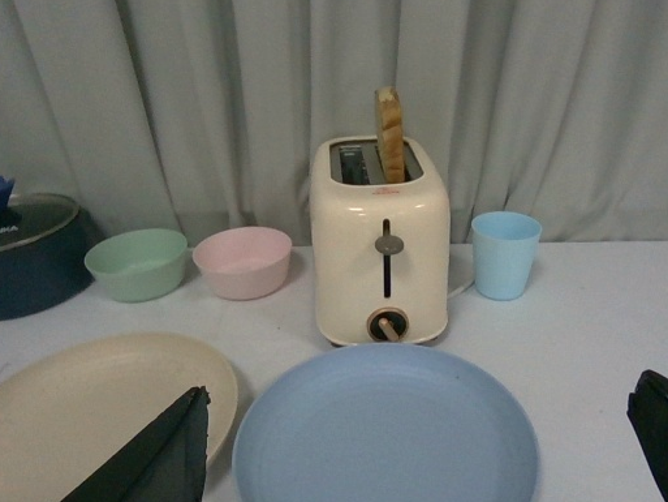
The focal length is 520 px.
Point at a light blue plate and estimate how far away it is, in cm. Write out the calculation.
Pixel: (386, 455)
Endpoints: (232, 461), (538, 461)
Span in pixels = 538 - 232 = 306 px
Actual span ~ 22.3 cm
Depth = focal length * actual span / span in pixels = 520 * 22.3 / 306 = 37.9 cm
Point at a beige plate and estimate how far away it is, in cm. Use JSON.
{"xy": [72, 430], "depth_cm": 43.3}
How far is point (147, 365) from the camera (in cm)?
49.9
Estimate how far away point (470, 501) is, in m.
0.368
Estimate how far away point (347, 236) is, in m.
0.454
